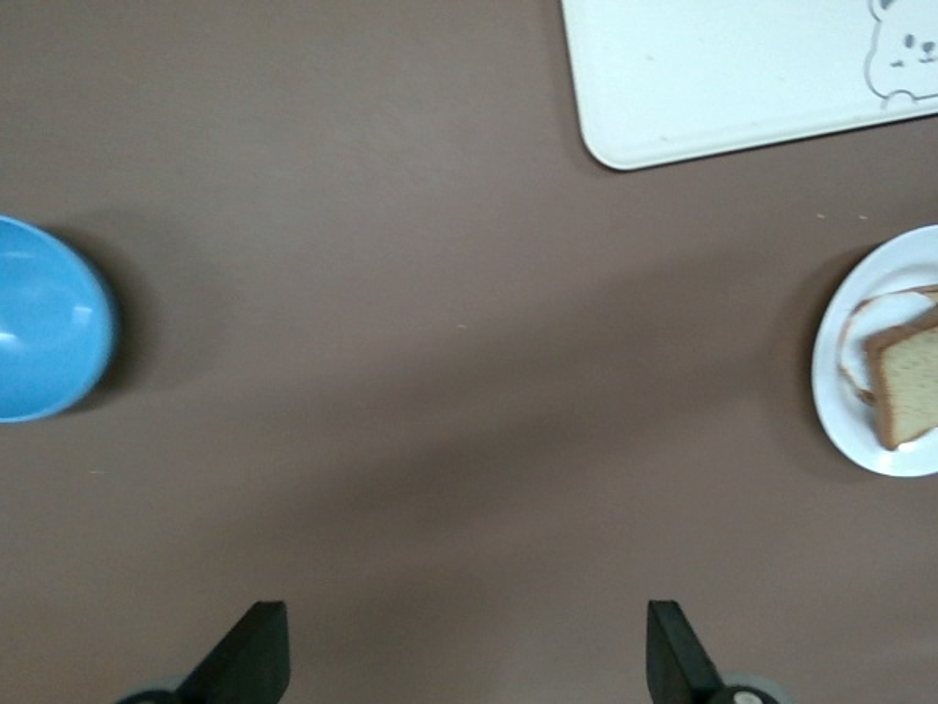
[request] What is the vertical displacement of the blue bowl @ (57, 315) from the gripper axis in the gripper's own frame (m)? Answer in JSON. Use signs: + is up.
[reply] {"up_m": 0.088}
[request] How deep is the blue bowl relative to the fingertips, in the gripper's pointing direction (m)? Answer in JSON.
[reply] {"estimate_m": 0.272}
